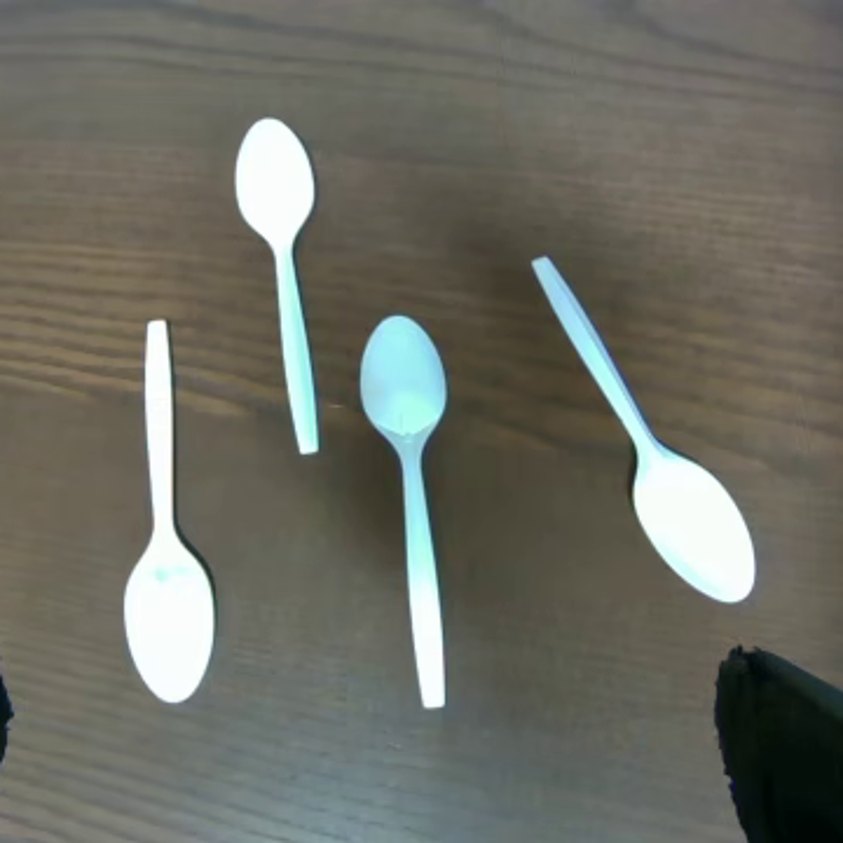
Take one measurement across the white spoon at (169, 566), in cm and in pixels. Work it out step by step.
Physical size ≈ 15.4 cm
Endpoints: (169, 352), (169, 701)
Size in pixels = 701 − 352 = 349 px
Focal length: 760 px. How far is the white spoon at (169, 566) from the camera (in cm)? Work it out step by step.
Depth = focal length × physical size / size in pixels = 760 × 15.4 / 349 = 33.5 cm
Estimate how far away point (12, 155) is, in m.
0.404
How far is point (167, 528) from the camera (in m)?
0.327
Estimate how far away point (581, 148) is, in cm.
37.1
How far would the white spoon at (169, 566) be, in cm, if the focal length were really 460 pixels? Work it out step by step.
Depth = focal length × physical size / size in pixels = 460 × 15.4 / 349 = 20.3 cm
